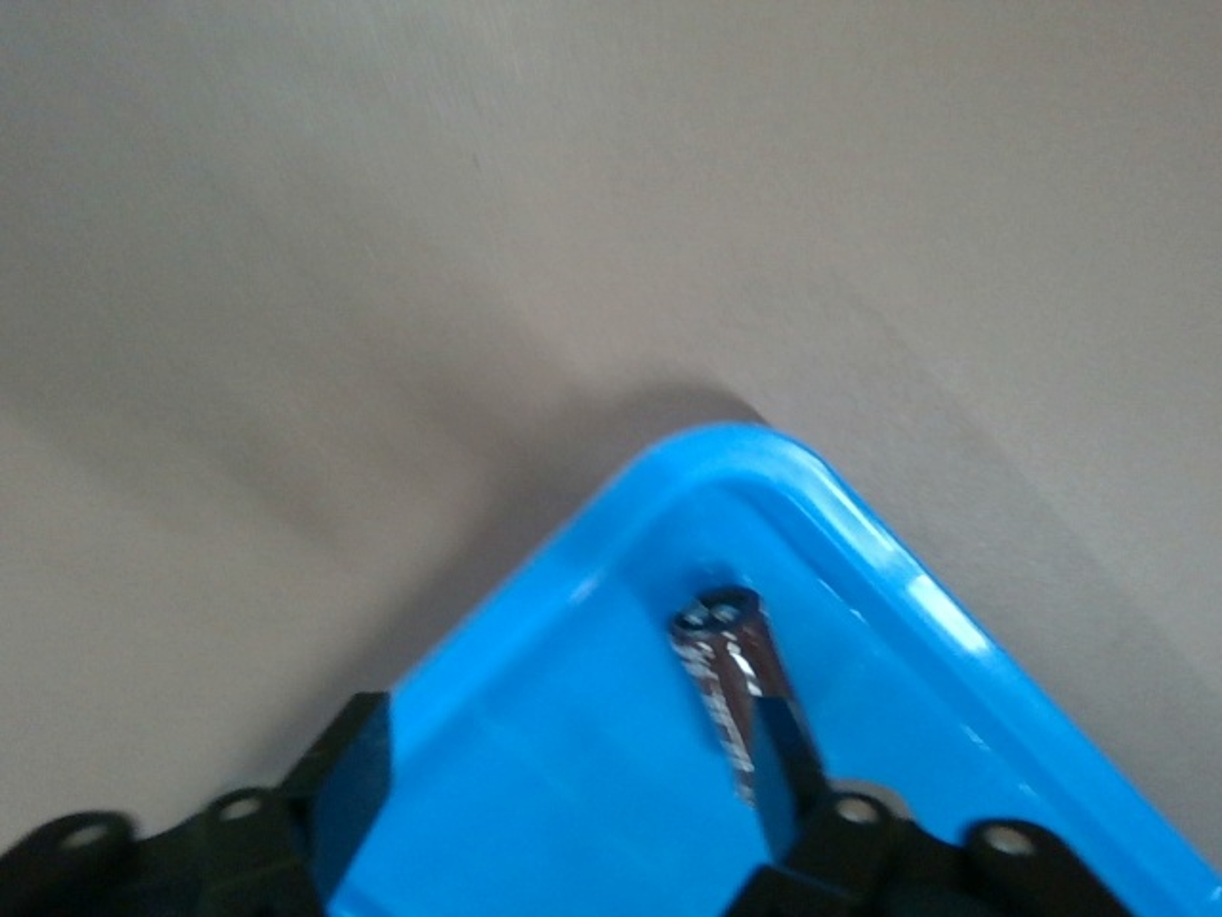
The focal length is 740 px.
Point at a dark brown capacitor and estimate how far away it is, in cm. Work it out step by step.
Location: (722, 644)
Opposite edges: (707, 706), (783, 672)
Apparent span = √((783 − 707)² + (706 − 672)²) = 83 px
Actual span ≈ 2.5 cm
Depth = focal length × actual span ÷ apparent span = 740 × 2.5 ÷ 83 = 22.3 cm
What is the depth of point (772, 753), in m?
0.132
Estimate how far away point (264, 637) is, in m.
0.234
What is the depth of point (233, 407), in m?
0.218
